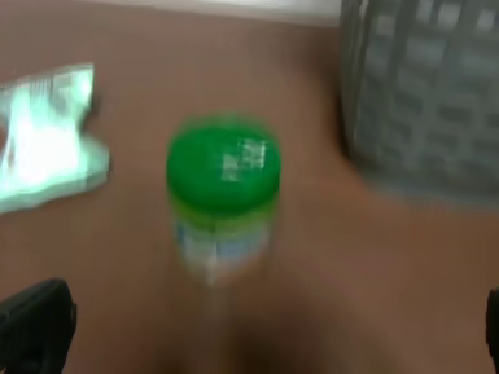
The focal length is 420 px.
Name the side of the green packet at (52, 162) where the green-lidded jar isn't, right or left. Answer: left
Numbering the items starting from the image's right edge, which gets number 1, the green-lidded jar or the green packet at (52, 162)? Answer: the green-lidded jar
